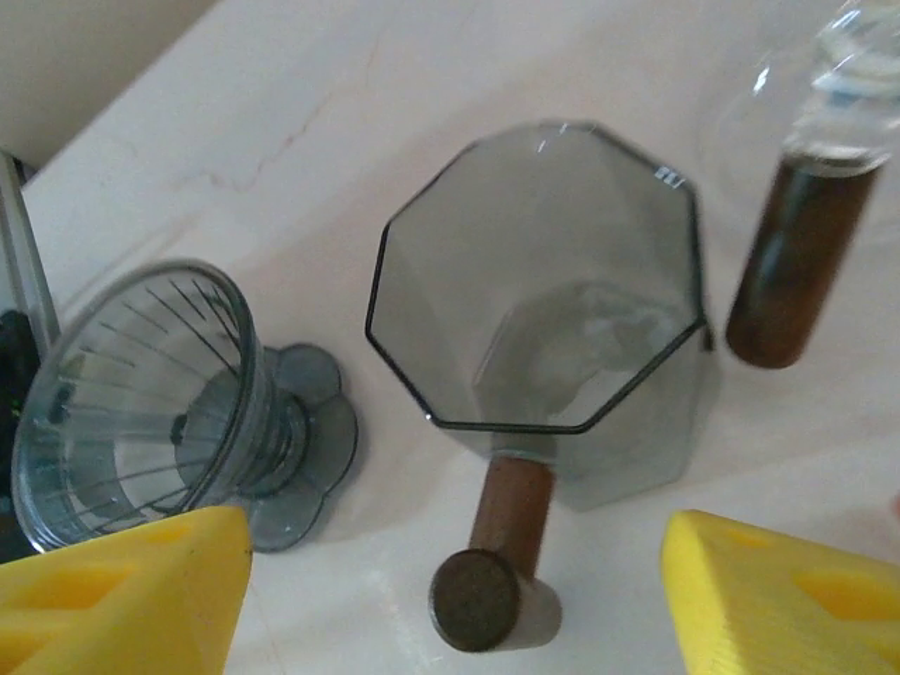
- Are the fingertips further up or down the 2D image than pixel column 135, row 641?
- Up.
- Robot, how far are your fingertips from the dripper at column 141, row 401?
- 187 mm.
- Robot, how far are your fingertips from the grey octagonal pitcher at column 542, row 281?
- 142 mm.
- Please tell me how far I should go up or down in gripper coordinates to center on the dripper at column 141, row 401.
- 55 mm down.
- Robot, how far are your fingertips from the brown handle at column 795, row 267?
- 106 mm.
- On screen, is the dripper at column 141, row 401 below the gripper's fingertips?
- No.
